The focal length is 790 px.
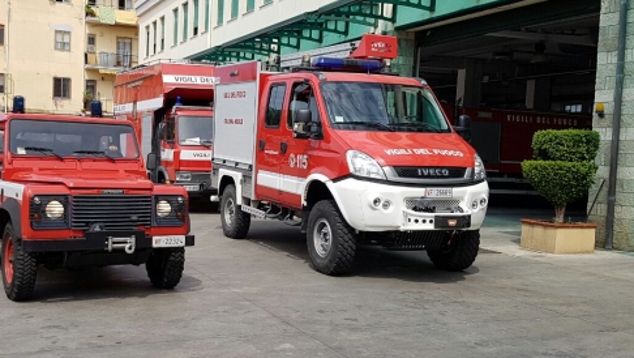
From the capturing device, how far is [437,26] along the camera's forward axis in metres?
19.1

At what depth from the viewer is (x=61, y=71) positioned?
56.8m

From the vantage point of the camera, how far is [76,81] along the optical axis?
57426mm

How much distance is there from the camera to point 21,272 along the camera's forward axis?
7558 millimetres

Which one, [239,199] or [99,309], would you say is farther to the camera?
[239,199]

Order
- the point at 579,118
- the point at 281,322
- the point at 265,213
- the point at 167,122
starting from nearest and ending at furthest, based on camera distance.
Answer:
the point at 281,322 < the point at 265,213 < the point at 167,122 < the point at 579,118

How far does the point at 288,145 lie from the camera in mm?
11139

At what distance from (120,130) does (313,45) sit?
1651 centimetres

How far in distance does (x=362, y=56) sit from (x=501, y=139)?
1176 cm

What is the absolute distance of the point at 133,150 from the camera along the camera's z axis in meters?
9.35

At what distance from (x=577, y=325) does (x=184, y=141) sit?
11.7 meters

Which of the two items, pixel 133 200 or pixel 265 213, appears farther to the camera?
pixel 265 213

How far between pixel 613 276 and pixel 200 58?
20.5m

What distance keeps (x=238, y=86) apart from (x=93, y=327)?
22.3ft

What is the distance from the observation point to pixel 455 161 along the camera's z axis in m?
9.72

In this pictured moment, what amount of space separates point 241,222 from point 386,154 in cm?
439

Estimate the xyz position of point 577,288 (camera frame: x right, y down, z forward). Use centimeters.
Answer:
(316, 132, 985)

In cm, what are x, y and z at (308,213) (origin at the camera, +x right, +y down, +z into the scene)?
(-12, 47, 1070)

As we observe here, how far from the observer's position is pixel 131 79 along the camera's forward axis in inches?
885

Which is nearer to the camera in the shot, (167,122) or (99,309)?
(99,309)

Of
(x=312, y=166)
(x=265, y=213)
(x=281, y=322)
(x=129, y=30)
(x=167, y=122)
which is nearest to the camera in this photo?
(x=281, y=322)

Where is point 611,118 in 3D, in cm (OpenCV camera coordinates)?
(477, -98, 1321)

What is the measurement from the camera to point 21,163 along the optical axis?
8.68 metres
